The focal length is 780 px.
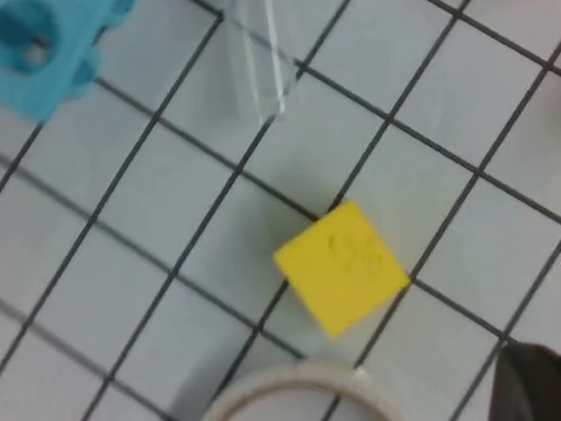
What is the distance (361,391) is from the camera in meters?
0.295

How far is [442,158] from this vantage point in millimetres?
321

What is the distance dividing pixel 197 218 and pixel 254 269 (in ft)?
0.105

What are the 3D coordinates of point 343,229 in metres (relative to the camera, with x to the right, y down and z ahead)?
(0.023, 0.007, 0.286)

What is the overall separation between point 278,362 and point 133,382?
0.060 metres

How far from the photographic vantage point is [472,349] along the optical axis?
0.312 m

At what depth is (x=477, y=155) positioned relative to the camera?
1.050 feet

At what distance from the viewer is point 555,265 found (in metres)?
0.313

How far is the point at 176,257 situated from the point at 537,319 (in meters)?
0.145

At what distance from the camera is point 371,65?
1.077ft

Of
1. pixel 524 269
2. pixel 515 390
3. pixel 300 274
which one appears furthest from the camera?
pixel 524 269

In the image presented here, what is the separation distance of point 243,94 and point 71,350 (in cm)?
12.9

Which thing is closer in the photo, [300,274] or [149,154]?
[300,274]

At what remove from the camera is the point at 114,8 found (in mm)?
310

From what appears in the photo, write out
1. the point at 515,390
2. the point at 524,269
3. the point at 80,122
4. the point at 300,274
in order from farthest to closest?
the point at 80,122, the point at 524,269, the point at 300,274, the point at 515,390

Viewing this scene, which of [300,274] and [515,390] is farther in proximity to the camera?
[300,274]

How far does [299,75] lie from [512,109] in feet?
0.287

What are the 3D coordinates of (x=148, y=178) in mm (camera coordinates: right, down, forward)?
(-56, -13, 331)

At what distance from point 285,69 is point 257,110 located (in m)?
0.021

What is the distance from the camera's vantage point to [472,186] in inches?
12.54

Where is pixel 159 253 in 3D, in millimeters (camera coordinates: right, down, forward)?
(-50, 18, 327)

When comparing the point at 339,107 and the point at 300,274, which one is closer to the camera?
the point at 300,274

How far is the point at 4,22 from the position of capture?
1.001 ft
